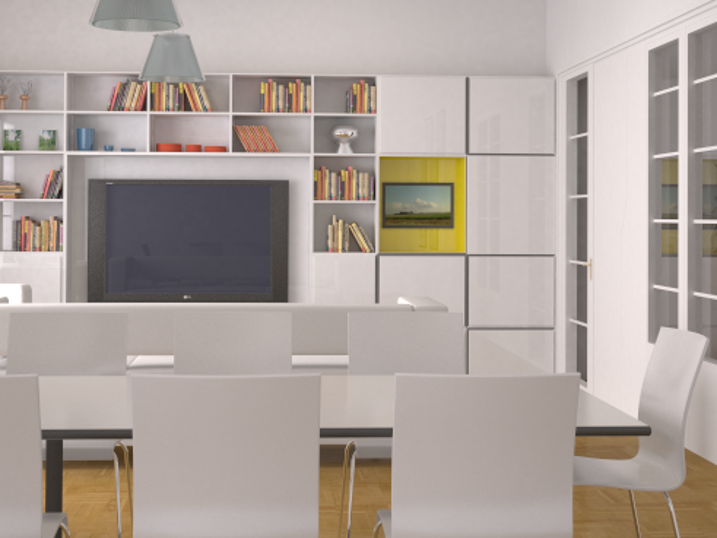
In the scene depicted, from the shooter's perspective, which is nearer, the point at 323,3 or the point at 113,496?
the point at 113,496

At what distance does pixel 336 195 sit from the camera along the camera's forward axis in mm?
10645

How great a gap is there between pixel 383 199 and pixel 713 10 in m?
4.38

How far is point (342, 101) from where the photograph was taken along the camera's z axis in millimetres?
10861

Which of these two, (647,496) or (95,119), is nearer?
(647,496)

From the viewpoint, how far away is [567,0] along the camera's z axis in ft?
33.8

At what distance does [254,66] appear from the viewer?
10.9 metres

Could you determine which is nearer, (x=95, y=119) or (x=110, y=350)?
(x=110, y=350)

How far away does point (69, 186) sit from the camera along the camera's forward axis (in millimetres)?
10575

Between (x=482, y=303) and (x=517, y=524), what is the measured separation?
7.39 metres

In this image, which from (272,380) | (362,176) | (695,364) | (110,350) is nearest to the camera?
(272,380)

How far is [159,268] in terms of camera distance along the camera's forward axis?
10.7 metres

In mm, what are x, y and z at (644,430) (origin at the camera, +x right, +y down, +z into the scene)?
(822, 462, 3763)

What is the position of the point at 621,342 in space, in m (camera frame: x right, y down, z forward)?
(1.78, 0.50, 8.82)

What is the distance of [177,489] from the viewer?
3.31 m

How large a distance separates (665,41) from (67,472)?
4279mm

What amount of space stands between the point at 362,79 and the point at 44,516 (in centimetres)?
763

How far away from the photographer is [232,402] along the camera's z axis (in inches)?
127

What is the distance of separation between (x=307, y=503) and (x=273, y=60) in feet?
26.0

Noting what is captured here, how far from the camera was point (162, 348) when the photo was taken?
22.1 ft

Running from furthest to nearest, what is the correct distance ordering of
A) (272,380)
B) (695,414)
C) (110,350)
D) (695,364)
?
(695,414) → (110,350) → (695,364) → (272,380)

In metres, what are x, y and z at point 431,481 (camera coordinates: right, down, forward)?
(0.19, 0.54, 3.36)

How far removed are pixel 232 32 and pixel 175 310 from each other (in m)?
4.68
